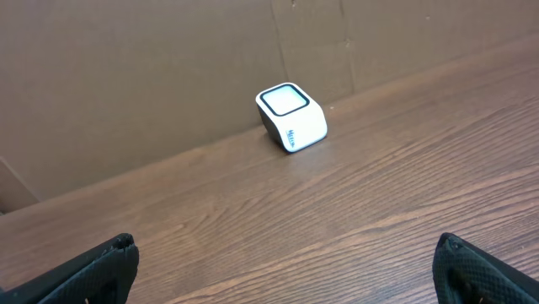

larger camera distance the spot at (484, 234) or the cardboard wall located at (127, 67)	The cardboard wall located at (127, 67).
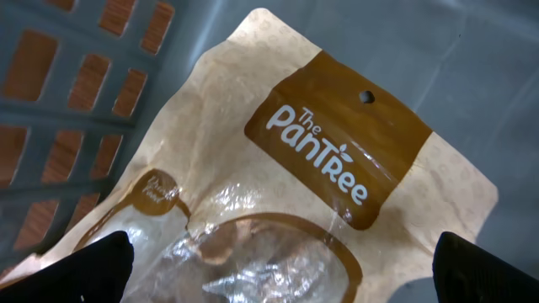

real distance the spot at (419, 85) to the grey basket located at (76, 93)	16.0 cm.
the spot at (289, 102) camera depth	12.6 cm.
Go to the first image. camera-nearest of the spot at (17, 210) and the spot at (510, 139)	The spot at (510, 139).
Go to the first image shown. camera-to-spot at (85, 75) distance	54.3 cm.
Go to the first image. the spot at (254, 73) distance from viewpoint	59.6 cm.
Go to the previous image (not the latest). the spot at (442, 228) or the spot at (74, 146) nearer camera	The spot at (442, 228).
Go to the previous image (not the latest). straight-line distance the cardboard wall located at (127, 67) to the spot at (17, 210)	46.5 cm.
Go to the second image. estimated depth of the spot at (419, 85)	13.7 cm.
